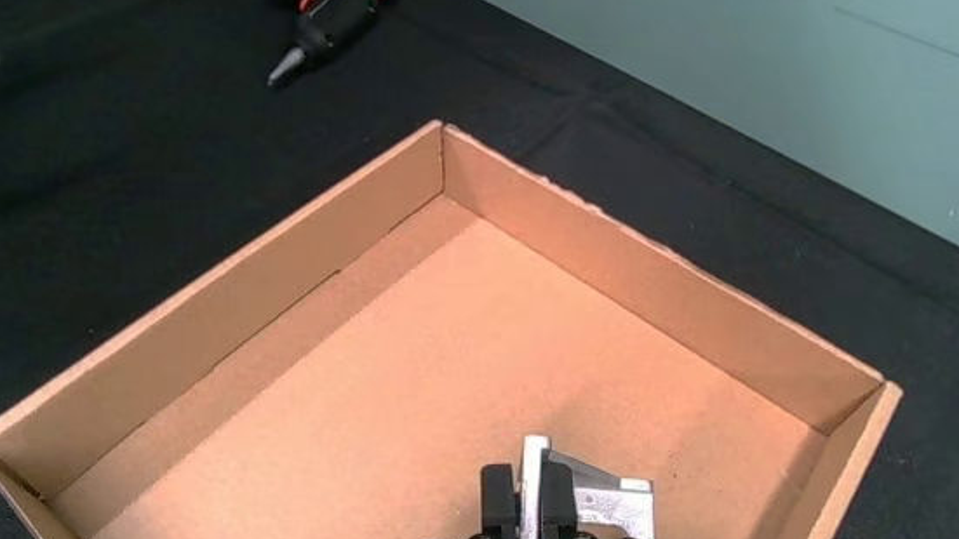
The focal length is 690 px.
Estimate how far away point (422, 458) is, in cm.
23.5
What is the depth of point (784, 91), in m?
0.632
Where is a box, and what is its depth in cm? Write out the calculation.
Pixel: (235, 475)
Opposite edges: (33, 393), (895, 387)
Size in pixels = √((895 - 33)² + (393 - 387)²) = 862 px
Real size ≈ 26.6 cm
Distance from the camera = focal length × real size / size in pixels = 690 × 26.6 / 862 = 21.3 cm
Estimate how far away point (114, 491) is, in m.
0.224
